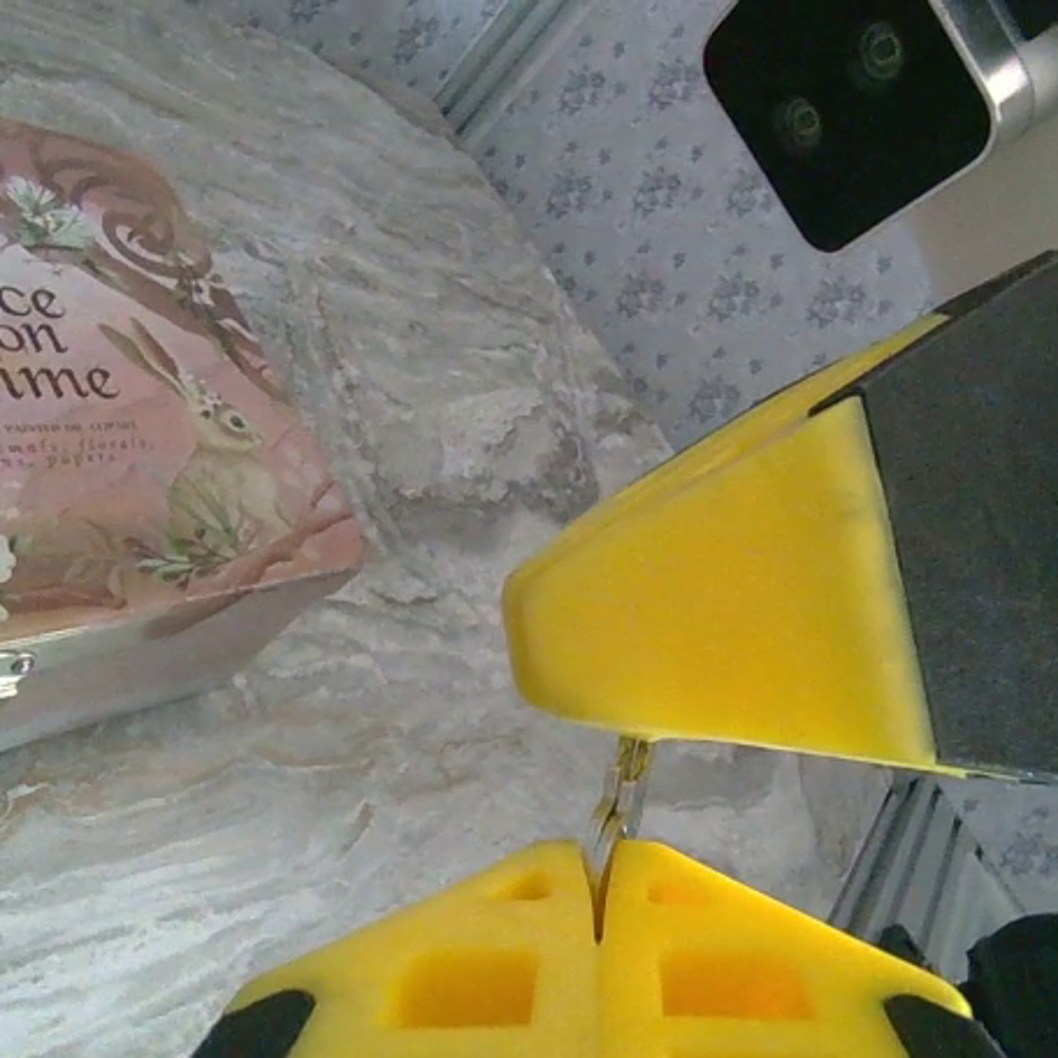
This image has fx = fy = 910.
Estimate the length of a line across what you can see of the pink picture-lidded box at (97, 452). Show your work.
Actual size ≈ 19.2 cm
Edges: (97, 147), (97, 718)
Size in pixels = 718 - 147 = 571 px
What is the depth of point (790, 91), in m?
0.145
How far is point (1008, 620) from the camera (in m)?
0.088
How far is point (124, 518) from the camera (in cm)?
23.8
